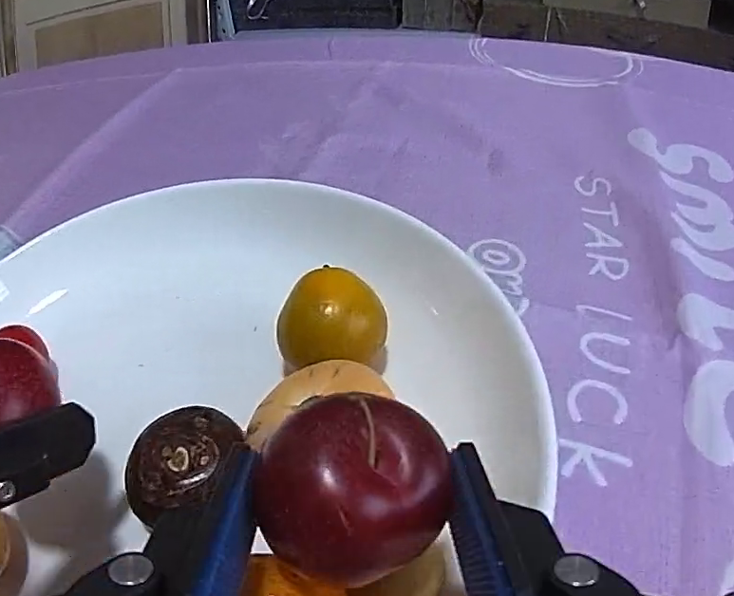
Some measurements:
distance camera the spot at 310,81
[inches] The spot at 310,81 sits about 17.1 in away.
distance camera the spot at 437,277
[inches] The spot at 437,277 sits about 8.4 in away.
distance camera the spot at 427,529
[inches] The spot at 427,529 sits about 4.4 in away.
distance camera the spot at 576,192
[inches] The spot at 576,192 sits about 11.9 in away.
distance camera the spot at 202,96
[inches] The spot at 202,96 sits about 17.2 in away.
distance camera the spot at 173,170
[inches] The spot at 173,170 sits about 13.9 in away.
